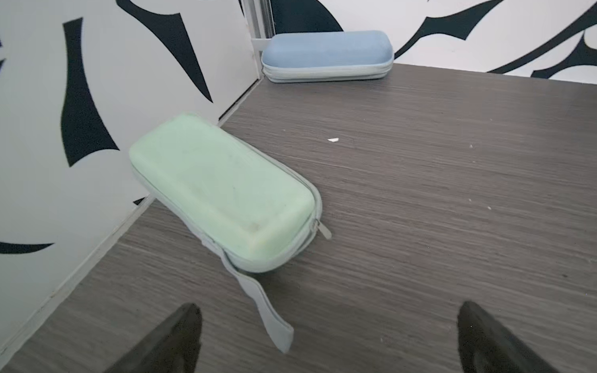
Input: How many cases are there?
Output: Two
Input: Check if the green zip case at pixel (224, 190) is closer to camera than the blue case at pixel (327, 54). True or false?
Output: true
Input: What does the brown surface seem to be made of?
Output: It seems to be wood or a wood-effect material.
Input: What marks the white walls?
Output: The white walls have bold black curved and pointed shapes on them.
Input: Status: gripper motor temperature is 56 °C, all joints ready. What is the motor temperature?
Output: The gripper motor temperature is 56 °C.
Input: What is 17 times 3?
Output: It is 51
